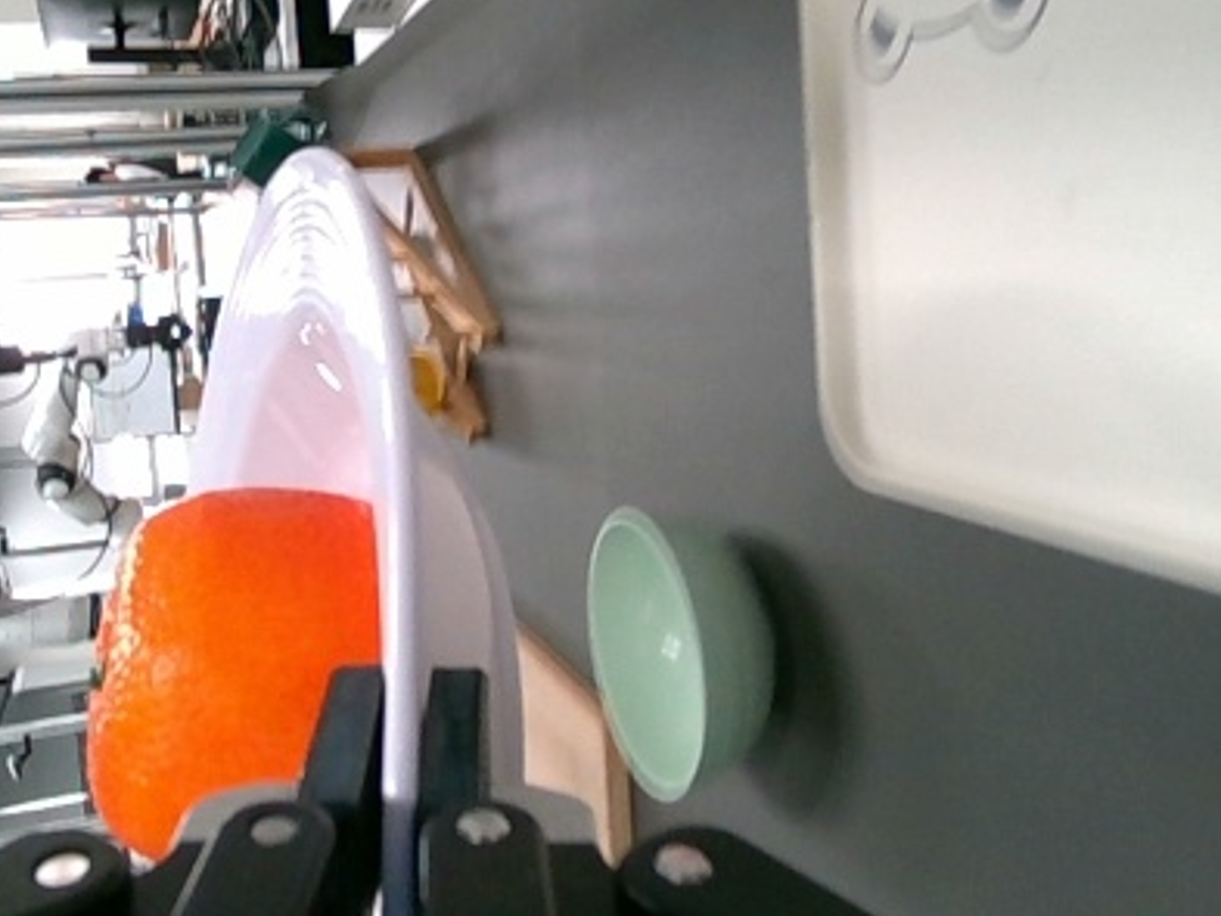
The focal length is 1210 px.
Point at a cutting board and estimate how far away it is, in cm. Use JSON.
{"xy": [567, 743], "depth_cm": 81.6}
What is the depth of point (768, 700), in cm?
55.4
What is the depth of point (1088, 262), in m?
0.355
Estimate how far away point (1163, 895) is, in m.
0.352
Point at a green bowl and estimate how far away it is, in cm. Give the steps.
Pixel: (697, 737)
Endpoints: (680, 523), (680, 796)
Span in pixels = 796 - 523 = 273 px
Actual span ≈ 12.5 cm
Distance = focal length * actual span / span in pixels = 1210 * 12.5 / 273 = 55.4 cm
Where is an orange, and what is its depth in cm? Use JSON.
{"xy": [243, 603], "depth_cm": 19.5}
